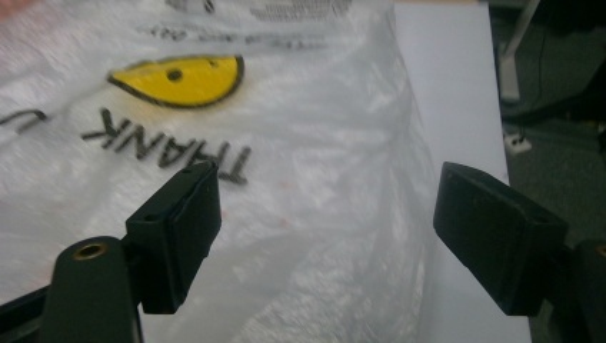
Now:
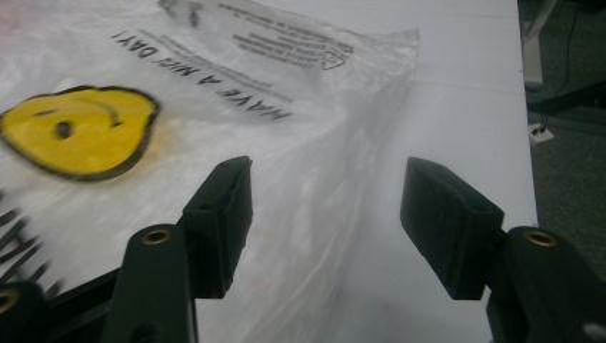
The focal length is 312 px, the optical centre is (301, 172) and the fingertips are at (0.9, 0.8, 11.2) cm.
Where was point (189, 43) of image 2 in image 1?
[211, 25]
